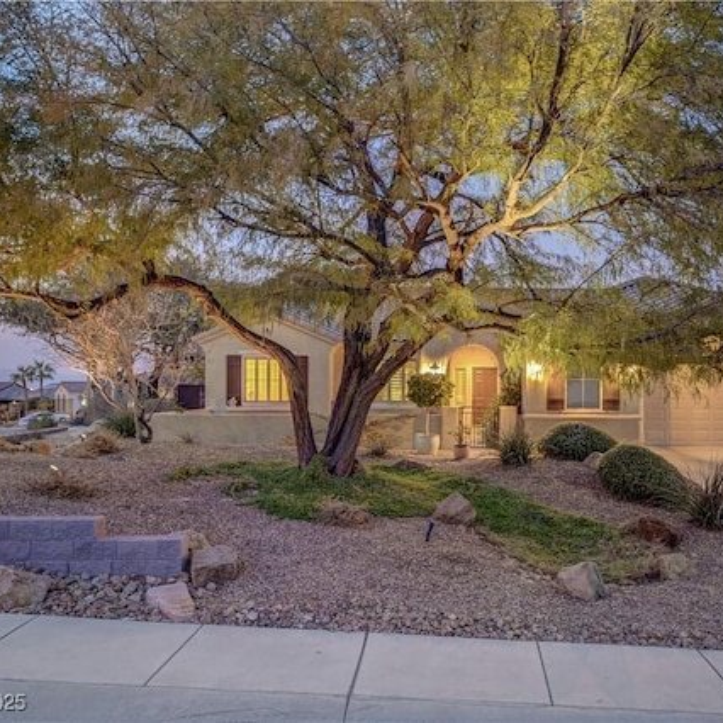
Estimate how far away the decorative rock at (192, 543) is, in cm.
706.6
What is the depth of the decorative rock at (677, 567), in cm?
784.6
